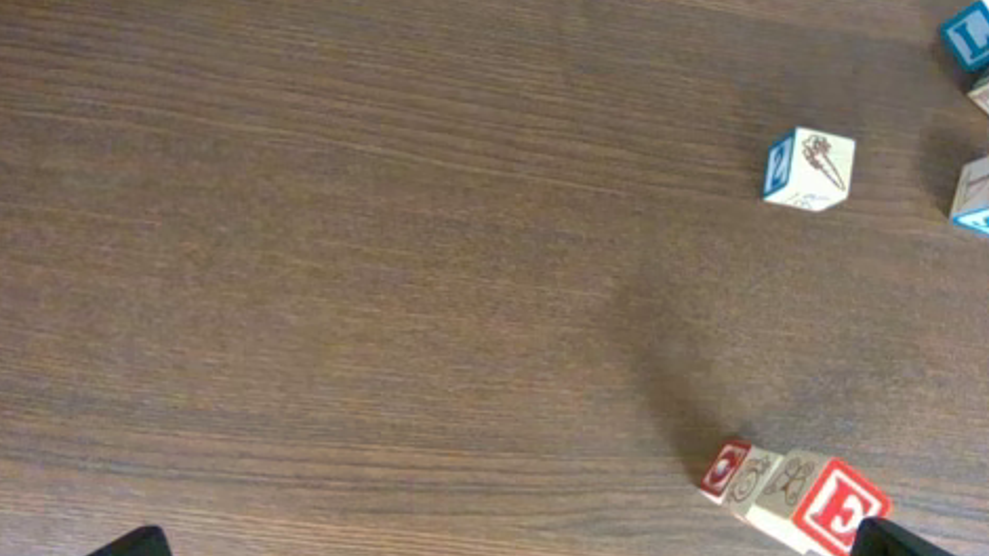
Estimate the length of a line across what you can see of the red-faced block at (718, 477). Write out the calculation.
Physical size ≈ 3.1 cm
Endpoints: (707, 498), (739, 441)
Size in the image = √((739 - 707)² + (498 - 441)²) = 65 px
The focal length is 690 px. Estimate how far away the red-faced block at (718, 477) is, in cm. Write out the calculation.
Depth = focal length · physical size / size in the image = 690 · 3.1 / 65 = 32.9 cm
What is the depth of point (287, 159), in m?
0.335
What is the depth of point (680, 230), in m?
0.349
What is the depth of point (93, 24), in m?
0.332
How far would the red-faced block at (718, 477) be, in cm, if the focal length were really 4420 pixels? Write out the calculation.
Depth = focal length · physical size / size in the image = 4420 · 3.1 / 65 = 210.8 cm
